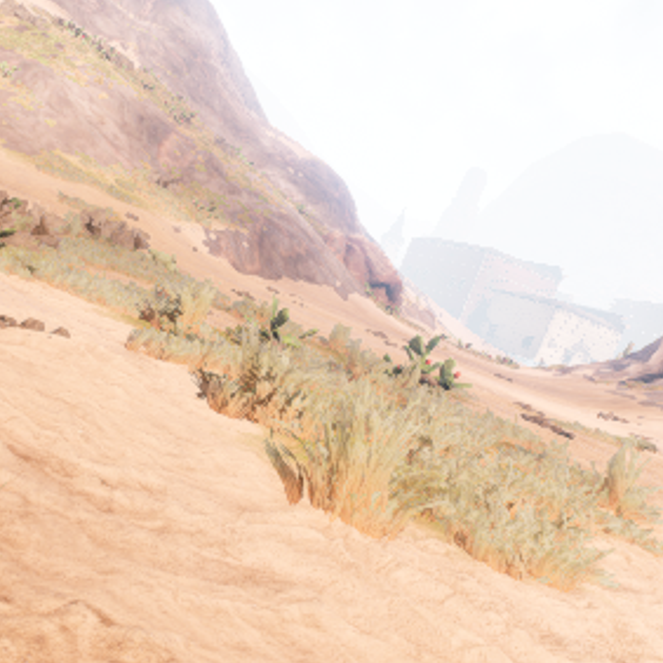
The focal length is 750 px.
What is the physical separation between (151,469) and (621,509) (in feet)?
11.8

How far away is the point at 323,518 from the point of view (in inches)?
96.3

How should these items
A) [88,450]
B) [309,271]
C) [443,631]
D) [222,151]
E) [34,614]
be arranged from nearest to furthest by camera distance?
[34,614], [443,631], [88,450], [309,271], [222,151]

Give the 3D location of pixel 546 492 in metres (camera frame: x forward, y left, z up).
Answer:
(4.05, -1.07, -0.84)

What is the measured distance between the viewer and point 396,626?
74.7 inches

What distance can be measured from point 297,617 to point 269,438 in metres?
1.69

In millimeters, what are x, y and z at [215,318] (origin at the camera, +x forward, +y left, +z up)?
(7977, 1292, 126)

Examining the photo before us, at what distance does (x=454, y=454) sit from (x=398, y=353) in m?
9.66

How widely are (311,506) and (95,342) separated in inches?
77.8

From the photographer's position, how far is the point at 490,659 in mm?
1861

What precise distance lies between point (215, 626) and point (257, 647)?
0.10 metres

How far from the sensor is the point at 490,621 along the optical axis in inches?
85.3

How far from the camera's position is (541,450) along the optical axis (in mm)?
6676

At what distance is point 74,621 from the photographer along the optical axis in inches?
49.3

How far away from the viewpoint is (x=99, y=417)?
2.57 meters

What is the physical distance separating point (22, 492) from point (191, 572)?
456 millimetres

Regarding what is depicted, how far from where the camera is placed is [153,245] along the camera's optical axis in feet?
50.6

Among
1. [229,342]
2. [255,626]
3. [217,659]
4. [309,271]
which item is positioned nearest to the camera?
[217,659]

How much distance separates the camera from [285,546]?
6.68 ft

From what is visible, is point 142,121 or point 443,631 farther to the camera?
point 142,121

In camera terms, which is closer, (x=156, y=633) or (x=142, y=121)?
(x=156, y=633)

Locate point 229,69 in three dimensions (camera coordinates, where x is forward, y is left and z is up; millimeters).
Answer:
(64277, 9128, 22182)
